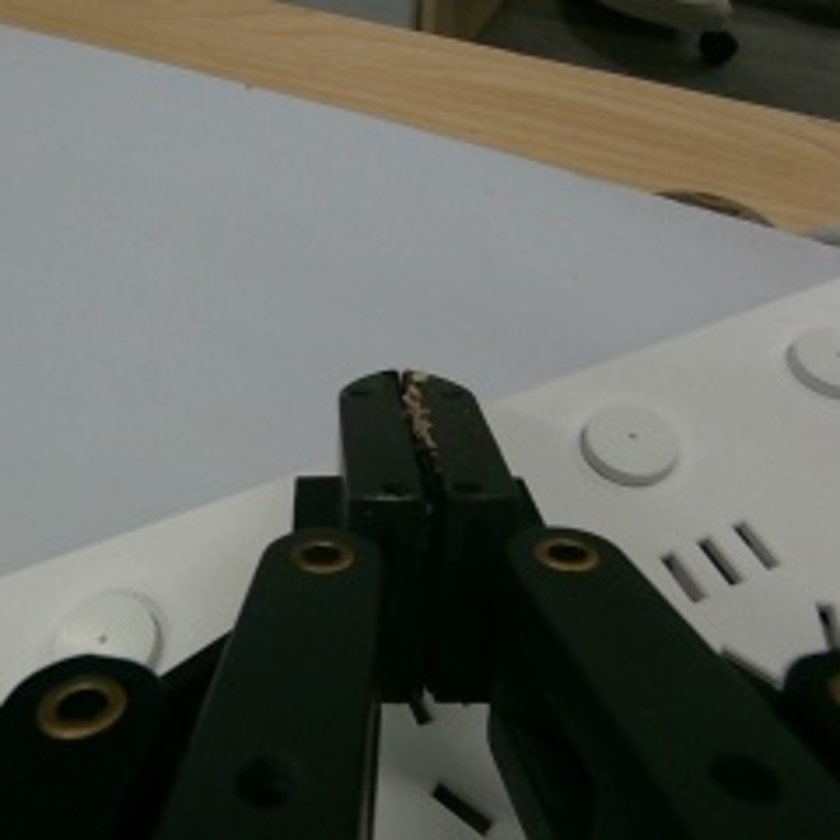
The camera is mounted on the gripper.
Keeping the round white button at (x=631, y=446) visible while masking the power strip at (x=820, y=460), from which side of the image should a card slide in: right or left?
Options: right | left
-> right
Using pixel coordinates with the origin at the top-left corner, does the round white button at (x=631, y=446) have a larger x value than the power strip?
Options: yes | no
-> no
